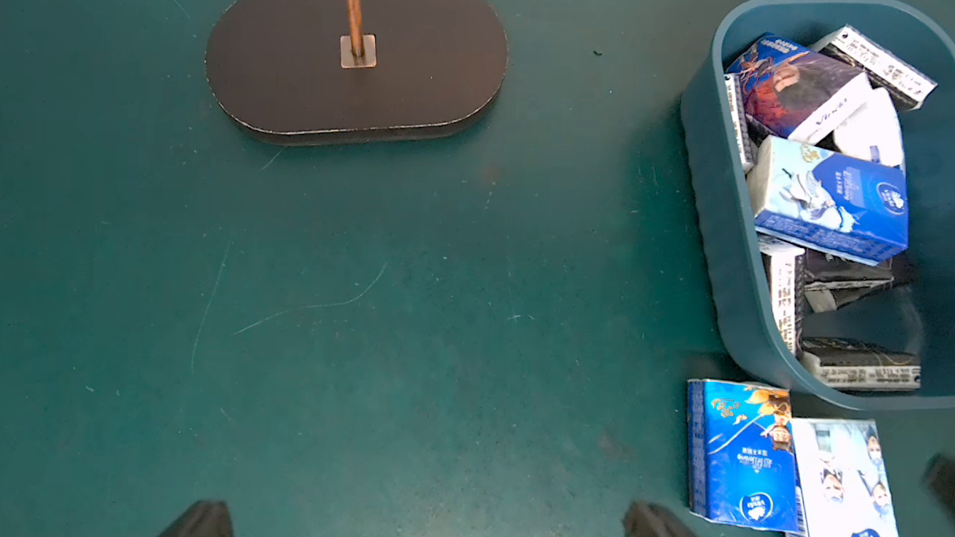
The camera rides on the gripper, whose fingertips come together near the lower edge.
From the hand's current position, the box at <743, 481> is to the right.
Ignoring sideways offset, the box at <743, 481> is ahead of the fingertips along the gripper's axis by 5.0in.
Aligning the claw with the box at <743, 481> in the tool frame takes 7.0in right and 5.4in down.
